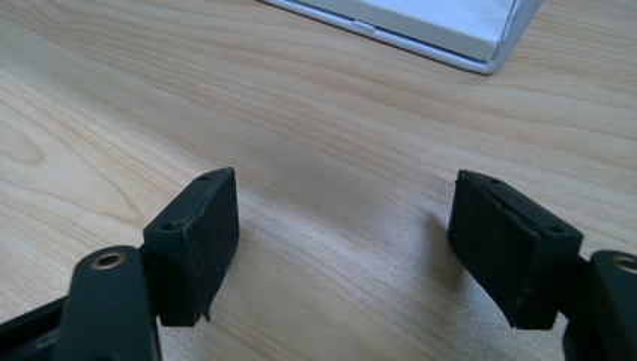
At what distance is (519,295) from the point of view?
6.6 cm

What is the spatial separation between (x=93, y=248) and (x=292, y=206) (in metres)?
0.064

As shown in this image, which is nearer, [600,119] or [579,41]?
[600,119]

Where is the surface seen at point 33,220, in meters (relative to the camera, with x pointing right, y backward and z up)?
(-0.094, -0.107, -0.013)

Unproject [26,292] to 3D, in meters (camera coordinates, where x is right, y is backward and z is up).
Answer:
(-0.086, -0.096, -0.033)

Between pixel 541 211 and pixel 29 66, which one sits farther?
pixel 29 66

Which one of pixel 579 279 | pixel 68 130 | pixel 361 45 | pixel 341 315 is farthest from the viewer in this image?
pixel 361 45

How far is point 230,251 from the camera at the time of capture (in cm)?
9.4

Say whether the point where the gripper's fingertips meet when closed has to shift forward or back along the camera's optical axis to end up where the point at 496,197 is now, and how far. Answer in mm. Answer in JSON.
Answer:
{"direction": "back", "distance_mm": 38}

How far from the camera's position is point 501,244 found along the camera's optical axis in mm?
71

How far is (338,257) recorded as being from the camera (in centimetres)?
10.2

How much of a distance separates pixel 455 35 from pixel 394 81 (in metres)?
0.029

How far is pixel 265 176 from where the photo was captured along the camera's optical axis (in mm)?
115

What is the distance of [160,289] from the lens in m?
0.064

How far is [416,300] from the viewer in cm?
9.6

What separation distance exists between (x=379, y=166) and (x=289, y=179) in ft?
0.107

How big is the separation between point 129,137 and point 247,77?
51 mm

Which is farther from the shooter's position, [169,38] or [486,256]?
[169,38]

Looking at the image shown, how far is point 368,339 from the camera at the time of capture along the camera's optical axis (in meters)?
0.091

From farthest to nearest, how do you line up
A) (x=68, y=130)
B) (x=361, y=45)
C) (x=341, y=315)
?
(x=361, y=45), (x=68, y=130), (x=341, y=315)

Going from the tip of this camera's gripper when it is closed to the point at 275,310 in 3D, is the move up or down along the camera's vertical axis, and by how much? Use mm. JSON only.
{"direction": "down", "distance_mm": 31}

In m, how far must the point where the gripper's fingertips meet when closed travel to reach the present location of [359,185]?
0.008

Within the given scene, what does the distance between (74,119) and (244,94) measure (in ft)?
0.218

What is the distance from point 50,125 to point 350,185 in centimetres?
11.8

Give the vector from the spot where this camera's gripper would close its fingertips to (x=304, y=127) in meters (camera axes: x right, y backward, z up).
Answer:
(-0.014, -0.013, 0.027)

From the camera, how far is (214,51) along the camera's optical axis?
0.145m

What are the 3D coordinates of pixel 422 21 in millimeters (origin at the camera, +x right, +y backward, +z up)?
(42, -131, 64)
